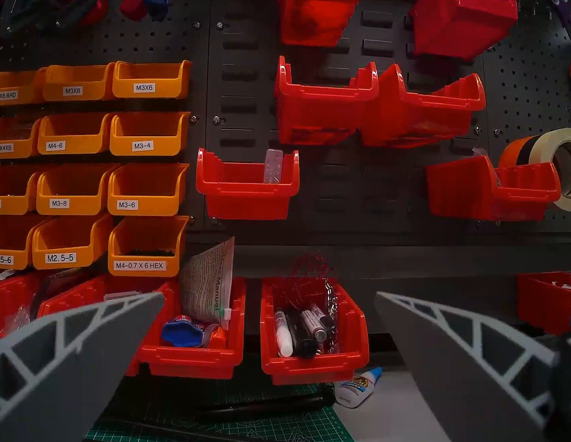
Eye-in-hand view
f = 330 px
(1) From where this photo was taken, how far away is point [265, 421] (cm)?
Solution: Close to 37.4 cm.
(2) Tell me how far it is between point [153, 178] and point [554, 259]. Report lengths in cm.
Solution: My estimate is 68.9 cm.
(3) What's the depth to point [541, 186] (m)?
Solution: It's about 0.372 m away.
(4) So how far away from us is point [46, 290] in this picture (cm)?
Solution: Estimated at 33.1 cm.
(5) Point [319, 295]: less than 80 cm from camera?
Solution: Yep.
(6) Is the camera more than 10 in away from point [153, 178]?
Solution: Yep.
